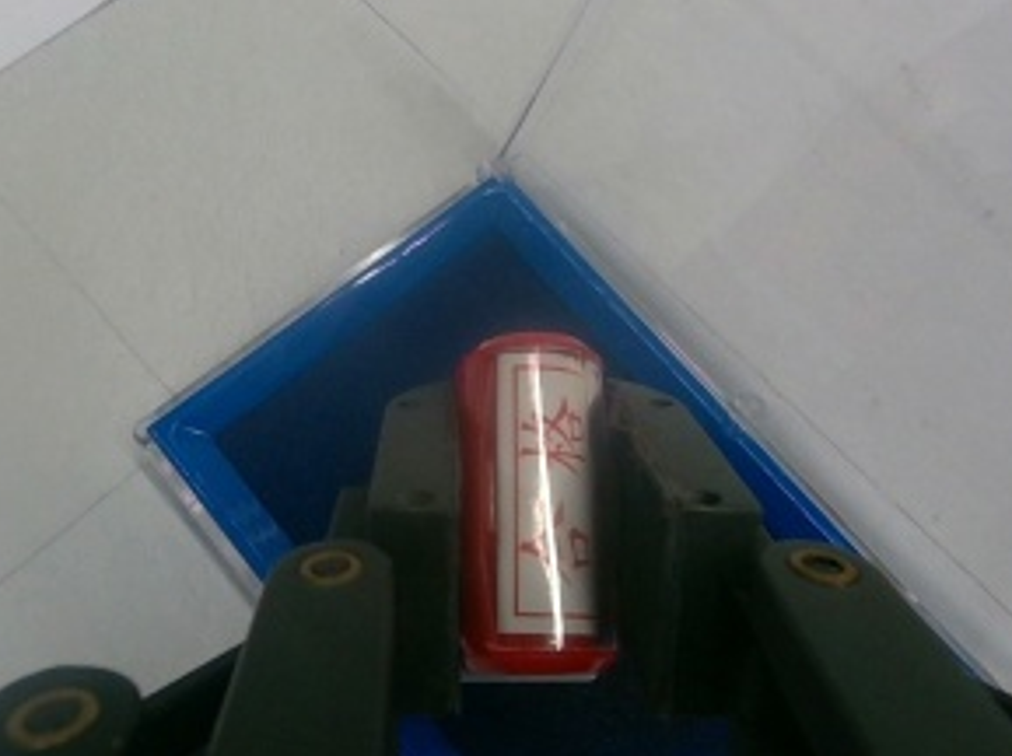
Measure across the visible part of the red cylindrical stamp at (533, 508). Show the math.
Actual size ≈ 4.0 cm
Opposite edges: (528, 333), (538, 673)
Size in pixels = √((538 - 528)² + (673 - 333)²) = 340 px
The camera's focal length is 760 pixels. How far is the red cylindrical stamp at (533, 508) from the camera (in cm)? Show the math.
Depth = focal length · actual size / size in pixels = 760 · 4.0 / 340 = 8.9 cm
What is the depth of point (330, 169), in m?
0.166
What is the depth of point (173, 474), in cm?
14.0
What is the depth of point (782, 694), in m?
0.065
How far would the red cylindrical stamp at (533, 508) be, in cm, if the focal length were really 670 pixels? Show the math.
Depth = focal length · actual size / size in pixels = 670 · 4.0 / 340 = 7.9 cm
